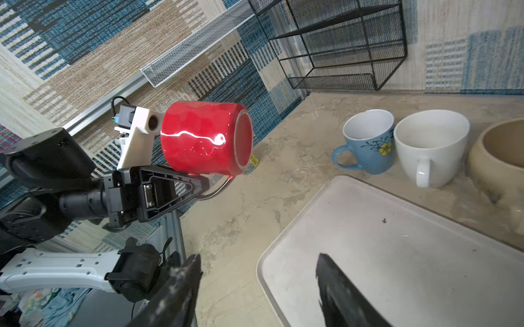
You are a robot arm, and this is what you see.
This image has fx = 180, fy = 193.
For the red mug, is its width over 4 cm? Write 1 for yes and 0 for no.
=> 1
